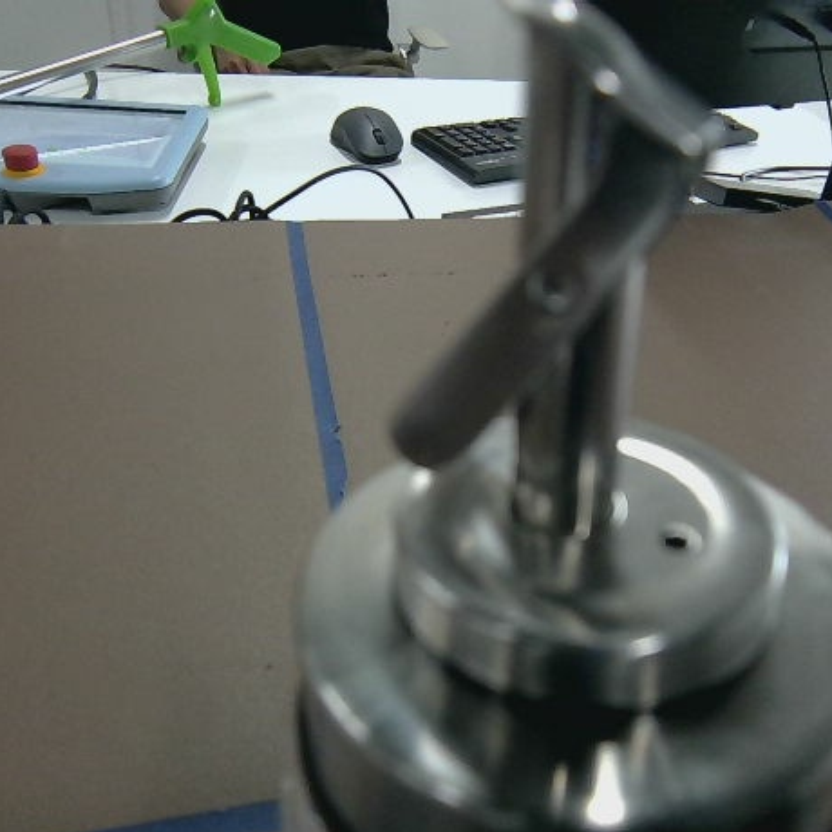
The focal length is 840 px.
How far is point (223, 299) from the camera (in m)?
0.467
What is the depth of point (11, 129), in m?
0.825
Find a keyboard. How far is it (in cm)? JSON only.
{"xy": [482, 149], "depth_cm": 93.5}
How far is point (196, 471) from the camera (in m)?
0.354
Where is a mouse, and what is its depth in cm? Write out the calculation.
Location: (368, 132)
Endpoints: (330, 135), (400, 135)
Size in the image = 400 - 330 = 70 px
Real size ≈ 8.2 cm
Depth = focal length * real size / size in the image = 840 * 8.2 / 70 = 98.4 cm
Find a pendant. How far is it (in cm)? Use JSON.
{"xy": [42, 147], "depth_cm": 79.4}
